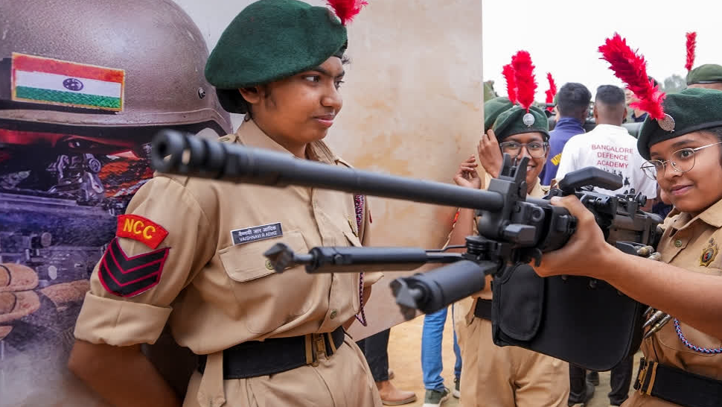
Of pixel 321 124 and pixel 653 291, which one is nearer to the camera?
pixel 653 291

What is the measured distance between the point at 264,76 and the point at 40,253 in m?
0.72

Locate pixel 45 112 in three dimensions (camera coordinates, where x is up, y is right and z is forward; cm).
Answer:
(23, -78, 152)

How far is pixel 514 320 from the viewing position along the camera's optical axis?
174 centimetres

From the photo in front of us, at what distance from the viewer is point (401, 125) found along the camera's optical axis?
2684 millimetres

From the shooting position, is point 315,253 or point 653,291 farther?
point 653,291

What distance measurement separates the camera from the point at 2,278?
1.48m

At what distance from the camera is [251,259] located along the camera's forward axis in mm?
1560

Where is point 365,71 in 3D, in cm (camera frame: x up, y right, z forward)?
(54, 2, 250)

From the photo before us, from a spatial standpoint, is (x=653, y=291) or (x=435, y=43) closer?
(x=653, y=291)

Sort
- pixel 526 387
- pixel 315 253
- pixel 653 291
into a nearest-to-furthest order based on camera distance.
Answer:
pixel 315 253, pixel 653 291, pixel 526 387

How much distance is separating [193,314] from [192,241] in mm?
238

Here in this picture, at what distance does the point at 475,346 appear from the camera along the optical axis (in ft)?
9.13

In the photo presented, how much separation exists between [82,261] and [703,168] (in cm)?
181

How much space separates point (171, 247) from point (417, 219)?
5.02 feet

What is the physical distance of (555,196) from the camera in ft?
4.47

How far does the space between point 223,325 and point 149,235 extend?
310 millimetres

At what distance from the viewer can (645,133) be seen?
6.50ft

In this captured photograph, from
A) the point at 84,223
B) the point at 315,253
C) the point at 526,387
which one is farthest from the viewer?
the point at 526,387

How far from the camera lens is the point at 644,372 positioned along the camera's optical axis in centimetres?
191

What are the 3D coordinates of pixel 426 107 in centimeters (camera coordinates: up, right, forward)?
(45, 31, 283)

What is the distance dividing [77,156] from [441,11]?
1897 mm

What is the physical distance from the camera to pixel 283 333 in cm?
161
